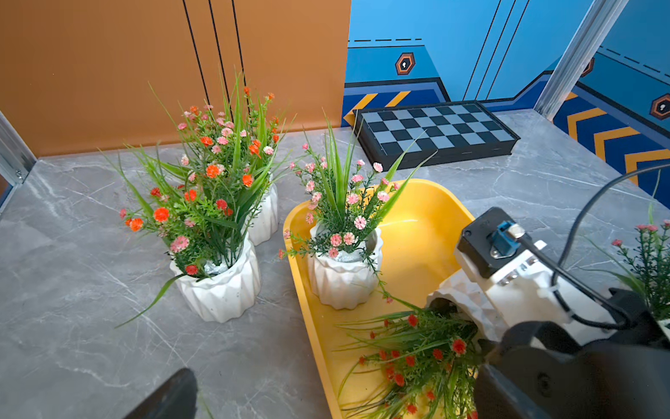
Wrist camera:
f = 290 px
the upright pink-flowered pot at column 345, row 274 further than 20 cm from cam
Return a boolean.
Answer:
True
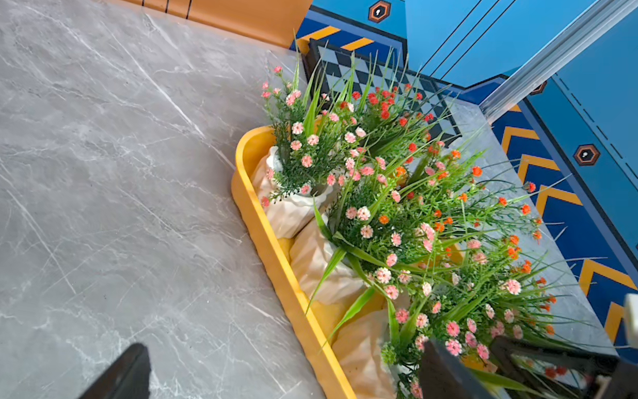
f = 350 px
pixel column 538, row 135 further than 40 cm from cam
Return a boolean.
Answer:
True
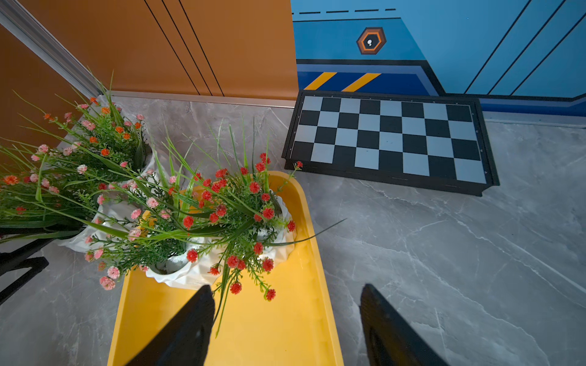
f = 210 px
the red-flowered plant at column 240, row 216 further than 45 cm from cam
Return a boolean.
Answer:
False
